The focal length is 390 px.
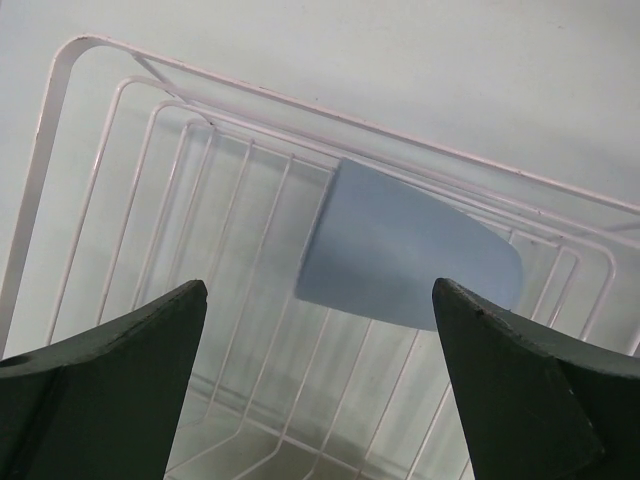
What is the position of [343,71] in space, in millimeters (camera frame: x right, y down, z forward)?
(14, -119, 270)

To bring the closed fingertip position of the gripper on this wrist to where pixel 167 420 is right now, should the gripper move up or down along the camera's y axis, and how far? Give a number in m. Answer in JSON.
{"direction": "down", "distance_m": 0.034}

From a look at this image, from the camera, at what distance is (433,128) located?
262 mm

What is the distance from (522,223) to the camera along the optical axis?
0.257 meters

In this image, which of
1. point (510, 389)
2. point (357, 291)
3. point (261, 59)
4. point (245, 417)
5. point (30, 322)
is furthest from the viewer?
point (30, 322)

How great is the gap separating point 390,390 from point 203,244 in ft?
0.579

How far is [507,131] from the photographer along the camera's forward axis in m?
0.253

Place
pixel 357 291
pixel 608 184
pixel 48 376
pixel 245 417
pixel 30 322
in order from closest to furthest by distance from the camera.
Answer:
pixel 48 376
pixel 357 291
pixel 608 184
pixel 245 417
pixel 30 322

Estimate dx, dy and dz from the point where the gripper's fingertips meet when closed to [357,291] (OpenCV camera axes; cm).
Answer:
(1.8, 0.5, 3.7)

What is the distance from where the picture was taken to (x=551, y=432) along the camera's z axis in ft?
0.237

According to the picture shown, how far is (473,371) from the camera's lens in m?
0.110

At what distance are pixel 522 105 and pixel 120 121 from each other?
293 millimetres

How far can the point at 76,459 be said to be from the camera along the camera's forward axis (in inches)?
2.94

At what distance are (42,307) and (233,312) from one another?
17.4 cm

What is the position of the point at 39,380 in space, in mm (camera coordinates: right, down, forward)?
(-47, 23, 63)

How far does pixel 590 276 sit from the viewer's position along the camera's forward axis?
0.252 metres

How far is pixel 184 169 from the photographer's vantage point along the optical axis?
297 mm

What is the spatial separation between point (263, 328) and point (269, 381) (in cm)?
4.2

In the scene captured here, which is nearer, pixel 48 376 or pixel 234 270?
pixel 48 376

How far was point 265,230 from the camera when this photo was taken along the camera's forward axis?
28.8cm

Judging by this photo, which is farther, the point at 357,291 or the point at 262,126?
the point at 262,126

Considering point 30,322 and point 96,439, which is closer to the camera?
point 96,439

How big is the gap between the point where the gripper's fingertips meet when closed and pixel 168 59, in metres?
0.122

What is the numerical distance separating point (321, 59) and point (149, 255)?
196 mm

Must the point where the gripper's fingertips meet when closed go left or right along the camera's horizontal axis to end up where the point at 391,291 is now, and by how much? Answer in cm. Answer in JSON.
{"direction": "right", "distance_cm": 3.4}

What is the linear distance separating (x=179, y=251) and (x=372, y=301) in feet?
0.584

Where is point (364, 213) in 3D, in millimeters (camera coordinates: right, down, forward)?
(18, -13, 175)
